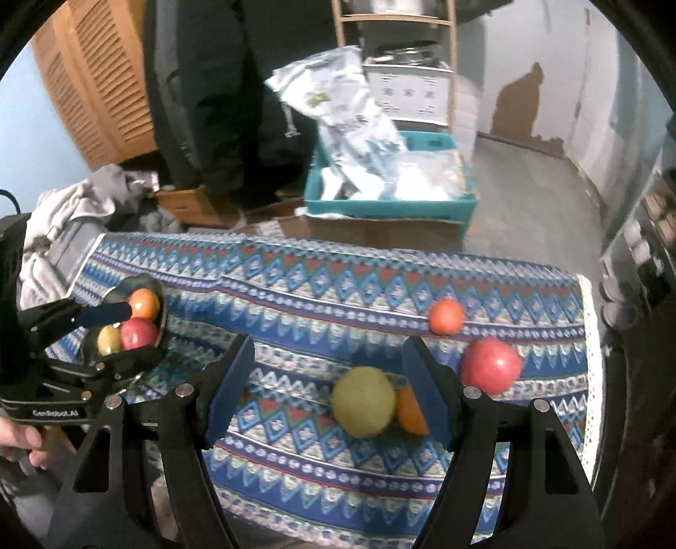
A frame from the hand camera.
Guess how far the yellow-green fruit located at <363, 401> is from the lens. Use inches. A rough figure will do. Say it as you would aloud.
Nine inches.
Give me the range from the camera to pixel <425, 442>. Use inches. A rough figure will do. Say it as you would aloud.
Nine inches.
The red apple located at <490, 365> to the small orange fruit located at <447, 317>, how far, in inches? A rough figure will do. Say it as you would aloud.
Three inches.
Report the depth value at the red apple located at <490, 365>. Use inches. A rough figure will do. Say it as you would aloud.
Nine inches.
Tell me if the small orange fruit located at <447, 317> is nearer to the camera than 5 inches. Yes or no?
No.
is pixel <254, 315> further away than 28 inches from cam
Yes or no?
No.
